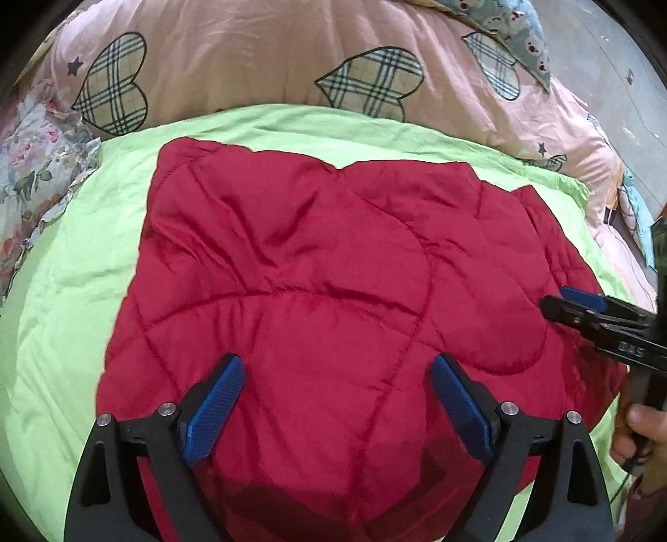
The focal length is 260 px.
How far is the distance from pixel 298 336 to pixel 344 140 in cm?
39.1

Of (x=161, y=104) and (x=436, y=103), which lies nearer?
(x=161, y=104)

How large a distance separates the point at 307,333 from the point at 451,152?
1.700 ft

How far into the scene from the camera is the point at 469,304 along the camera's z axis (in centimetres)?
15.0

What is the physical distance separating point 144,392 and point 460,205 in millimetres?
268

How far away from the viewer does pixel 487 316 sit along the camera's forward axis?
146mm

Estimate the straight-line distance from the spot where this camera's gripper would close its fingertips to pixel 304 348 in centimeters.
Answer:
1.5

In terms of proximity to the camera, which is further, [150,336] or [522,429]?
[150,336]

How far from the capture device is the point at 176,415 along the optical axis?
62 millimetres

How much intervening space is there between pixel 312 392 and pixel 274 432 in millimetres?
26

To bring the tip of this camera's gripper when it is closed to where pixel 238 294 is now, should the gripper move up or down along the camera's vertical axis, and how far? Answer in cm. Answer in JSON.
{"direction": "up", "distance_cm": 2.6}

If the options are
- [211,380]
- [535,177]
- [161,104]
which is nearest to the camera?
[211,380]

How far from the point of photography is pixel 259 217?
155 millimetres

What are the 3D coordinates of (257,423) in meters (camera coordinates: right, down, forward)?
(-0.035, 0.066, 0.101)

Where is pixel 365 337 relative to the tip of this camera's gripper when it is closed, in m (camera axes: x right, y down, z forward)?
(0.017, -0.004, 0.002)

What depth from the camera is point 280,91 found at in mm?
369

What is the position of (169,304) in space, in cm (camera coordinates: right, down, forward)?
(-8.9, 1.4, 12.0)

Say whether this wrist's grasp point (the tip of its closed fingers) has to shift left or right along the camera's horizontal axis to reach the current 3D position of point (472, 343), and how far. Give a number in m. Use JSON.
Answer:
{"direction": "right", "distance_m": 0.083}

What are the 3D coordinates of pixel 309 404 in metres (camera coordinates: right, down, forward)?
(-0.011, 0.057, 0.108)

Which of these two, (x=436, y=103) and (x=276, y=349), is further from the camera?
(x=436, y=103)

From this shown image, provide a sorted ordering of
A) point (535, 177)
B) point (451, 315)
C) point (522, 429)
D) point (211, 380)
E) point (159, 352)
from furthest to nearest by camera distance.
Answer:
point (535, 177), point (451, 315), point (159, 352), point (211, 380), point (522, 429)

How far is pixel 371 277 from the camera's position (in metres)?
0.150

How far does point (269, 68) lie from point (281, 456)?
0.503 metres

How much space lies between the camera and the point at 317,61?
1.059 ft

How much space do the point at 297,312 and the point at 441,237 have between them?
0.392ft

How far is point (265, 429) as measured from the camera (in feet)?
0.326

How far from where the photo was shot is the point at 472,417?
7.0cm
